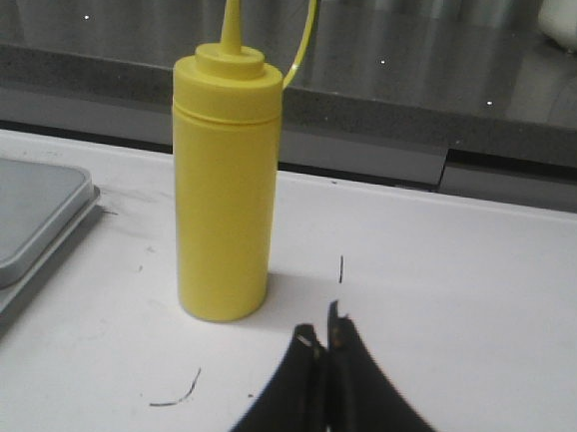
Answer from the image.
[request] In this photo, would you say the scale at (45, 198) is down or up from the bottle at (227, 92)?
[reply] down
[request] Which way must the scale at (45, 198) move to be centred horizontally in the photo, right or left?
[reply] right
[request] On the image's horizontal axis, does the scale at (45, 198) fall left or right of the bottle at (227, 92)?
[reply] left
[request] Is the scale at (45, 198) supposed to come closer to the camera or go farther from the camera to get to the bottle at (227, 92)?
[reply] closer
